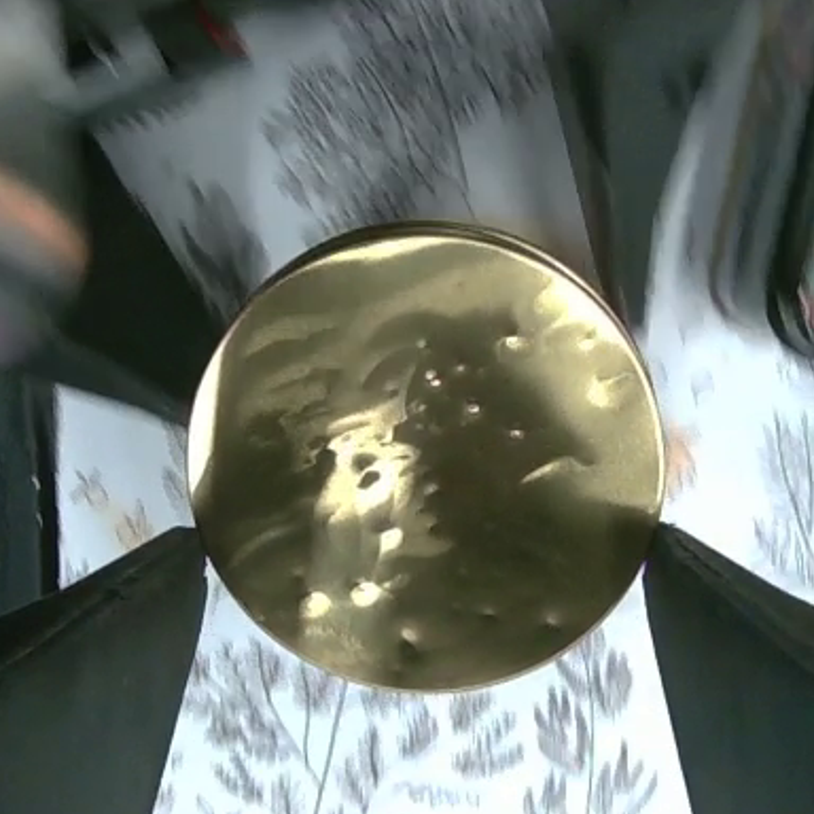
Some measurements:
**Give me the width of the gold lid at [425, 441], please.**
That'd be about 0.079 metres.

